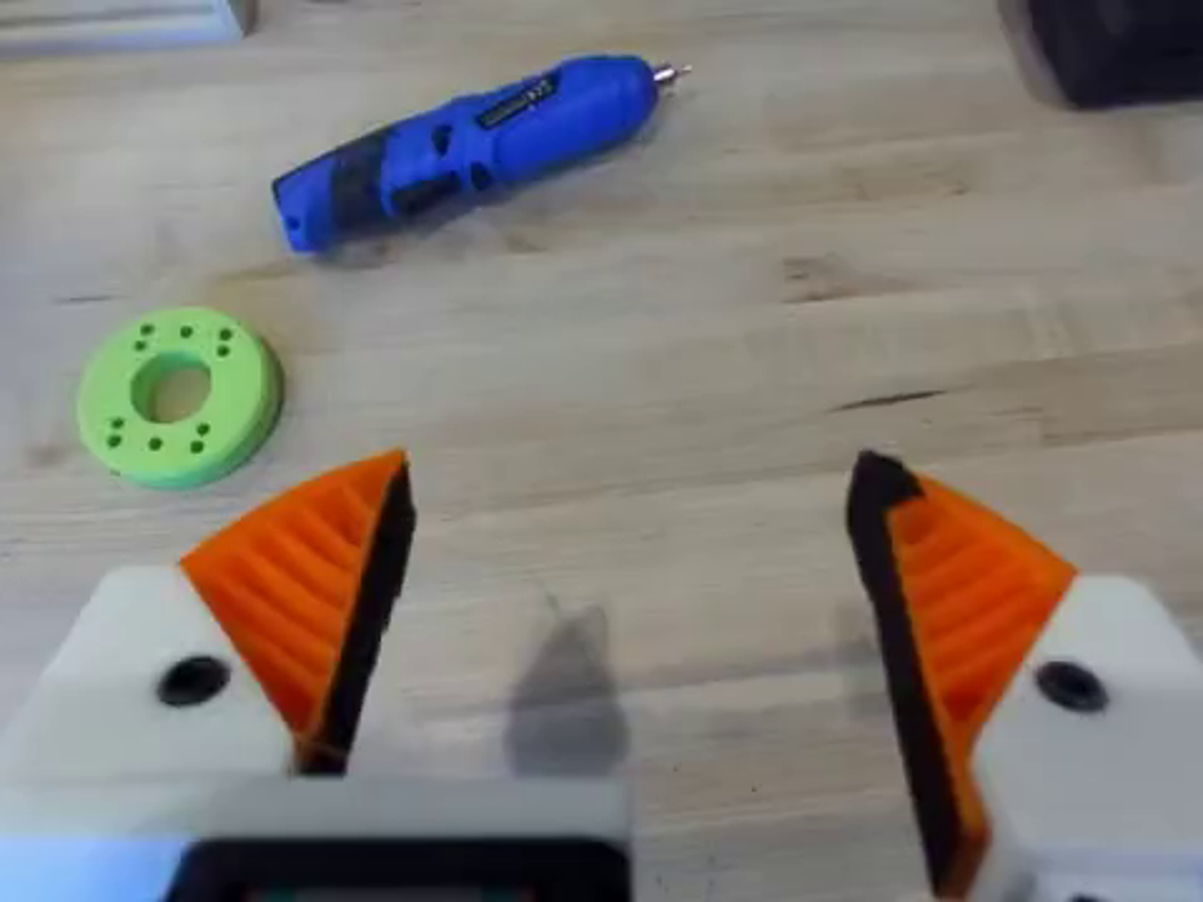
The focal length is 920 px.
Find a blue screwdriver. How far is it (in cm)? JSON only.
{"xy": [464, 151], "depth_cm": 45.3}
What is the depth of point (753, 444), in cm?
43.8
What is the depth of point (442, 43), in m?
0.525
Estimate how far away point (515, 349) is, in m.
0.456
